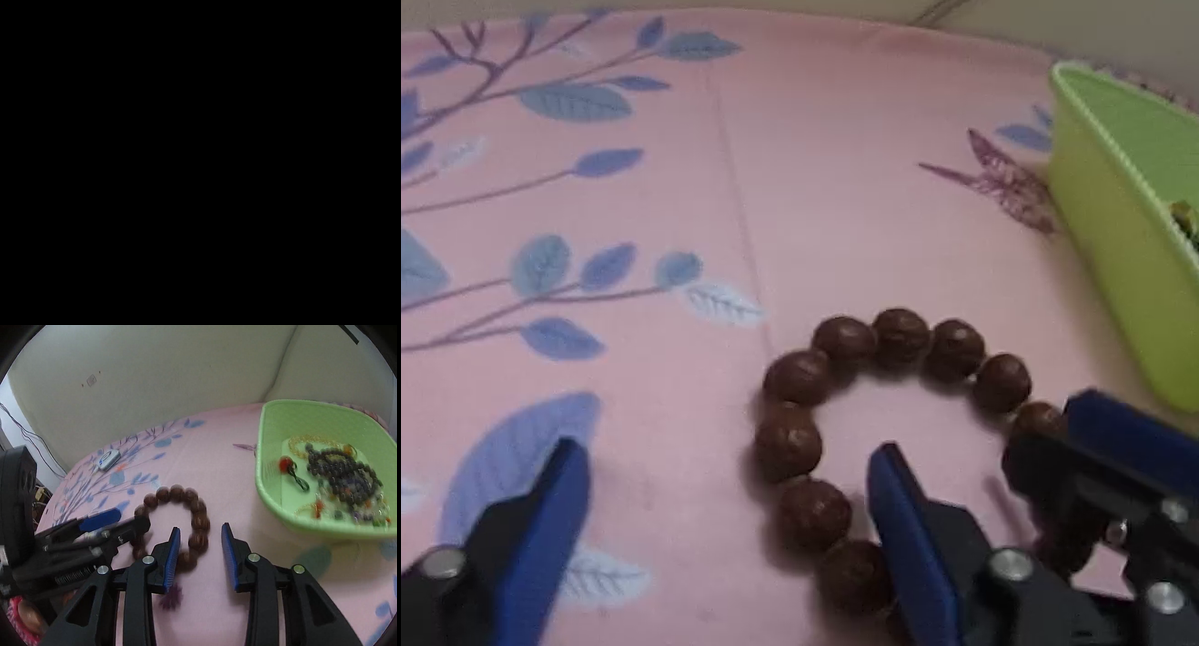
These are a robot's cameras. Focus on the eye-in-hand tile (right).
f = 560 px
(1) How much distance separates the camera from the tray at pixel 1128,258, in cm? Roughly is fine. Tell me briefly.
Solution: In camera coordinates, the tray at pixel 1128,258 has a depth of 18 cm.
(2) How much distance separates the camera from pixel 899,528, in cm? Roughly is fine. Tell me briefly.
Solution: In camera coordinates, pixel 899,528 has a depth of 10 cm.
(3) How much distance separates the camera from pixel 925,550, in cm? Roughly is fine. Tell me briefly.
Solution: In camera coordinates, pixel 925,550 has a depth of 9 cm.
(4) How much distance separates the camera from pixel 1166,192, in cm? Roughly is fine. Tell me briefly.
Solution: In camera coordinates, pixel 1166,192 has a depth of 27 cm.
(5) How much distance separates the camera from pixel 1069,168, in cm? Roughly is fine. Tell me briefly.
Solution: In camera coordinates, pixel 1069,168 has a depth of 21 cm.
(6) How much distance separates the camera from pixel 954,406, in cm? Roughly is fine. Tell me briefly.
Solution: In camera coordinates, pixel 954,406 has a depth of 16 cm.
